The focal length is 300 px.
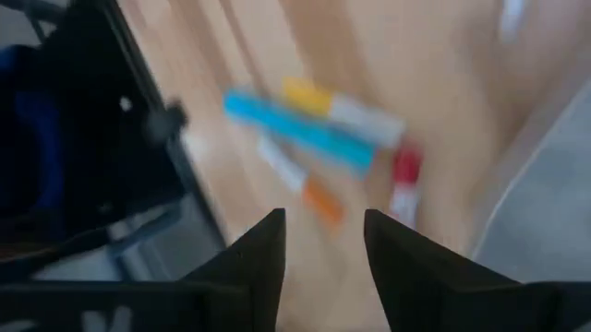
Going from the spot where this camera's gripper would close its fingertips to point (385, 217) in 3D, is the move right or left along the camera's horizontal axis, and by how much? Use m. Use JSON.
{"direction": "right", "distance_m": 0.018}

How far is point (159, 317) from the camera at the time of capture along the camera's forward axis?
0.118ft

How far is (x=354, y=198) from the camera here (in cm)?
22.0

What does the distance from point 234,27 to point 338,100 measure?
0.327 ft

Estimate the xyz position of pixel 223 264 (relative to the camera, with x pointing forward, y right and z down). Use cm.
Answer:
(6.5, -1.6, 2.1)

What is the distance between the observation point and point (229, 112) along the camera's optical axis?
8.93 inches

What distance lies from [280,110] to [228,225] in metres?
0.13

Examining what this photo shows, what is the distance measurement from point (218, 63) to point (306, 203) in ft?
0.44

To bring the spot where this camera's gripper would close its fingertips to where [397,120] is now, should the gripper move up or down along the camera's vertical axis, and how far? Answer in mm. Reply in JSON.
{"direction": "up", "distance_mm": 49}

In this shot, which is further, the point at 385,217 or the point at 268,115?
the point at 268,115

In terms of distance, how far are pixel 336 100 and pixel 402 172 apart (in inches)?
2.59

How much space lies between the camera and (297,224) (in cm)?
24.9

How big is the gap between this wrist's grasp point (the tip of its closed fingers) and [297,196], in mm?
133

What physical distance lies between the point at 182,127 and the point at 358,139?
16.7cm

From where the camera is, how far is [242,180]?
0.26 metres

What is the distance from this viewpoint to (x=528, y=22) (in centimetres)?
15.1

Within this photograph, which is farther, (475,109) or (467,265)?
(475,109)

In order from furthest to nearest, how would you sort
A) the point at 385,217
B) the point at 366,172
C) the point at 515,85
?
the point at 366,172
the point at 515,85
the point at 385,217

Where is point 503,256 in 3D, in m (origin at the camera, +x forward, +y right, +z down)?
(0.182, 0.128, 0.055)

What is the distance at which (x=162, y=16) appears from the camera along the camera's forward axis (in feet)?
0.83

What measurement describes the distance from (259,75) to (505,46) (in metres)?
0.16

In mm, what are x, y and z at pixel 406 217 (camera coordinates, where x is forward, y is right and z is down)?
(205, 76, 34)

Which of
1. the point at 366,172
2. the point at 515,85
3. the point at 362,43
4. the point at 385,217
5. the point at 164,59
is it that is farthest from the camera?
the point at 164,59

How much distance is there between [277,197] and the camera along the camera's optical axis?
0.823ft

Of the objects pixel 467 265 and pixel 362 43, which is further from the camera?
pixel 362 43

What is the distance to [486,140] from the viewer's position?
173 millimetres

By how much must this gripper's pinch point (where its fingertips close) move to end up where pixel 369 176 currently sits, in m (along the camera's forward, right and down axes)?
(0.101, 0.041, -0.012)
